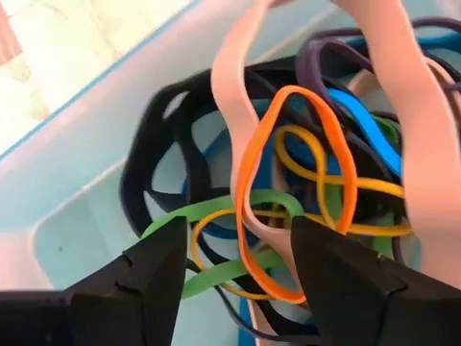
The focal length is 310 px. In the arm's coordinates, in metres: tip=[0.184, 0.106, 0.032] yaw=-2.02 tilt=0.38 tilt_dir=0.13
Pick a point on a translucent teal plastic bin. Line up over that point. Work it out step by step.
Translucent teal plastic bin: pixel (28, 229)
Spot straight below the gripper: (240, 228)
Error right in the image ~ -0.125 m
Error up in the image ~ -0.015 m
Image right, in the arm's axes = (cos(yaw), sin(yaw)) = (cos(-2.02), sin(-2.02)) = (-0.434, -0.901)
Image up, in the arm's axes = (-sin(yaw), cos(yaw)) = (0.901, -0.434)
Move = error right * image right + error up * image up = -0.125 * (-0.434, -0.901) + (-0.015) * (0.901, -0.434) = (0.041, 0.119) m
New position = tip + move = (0.184, 0.106) + (0.041, 0.119) = (0.225, 0.225) m
Length of the move = sqrt(0.041**2 + 0.119**2) = 0.126 m
Lined up already (within 0.02 m)? 0.126 >= 0.02, so no
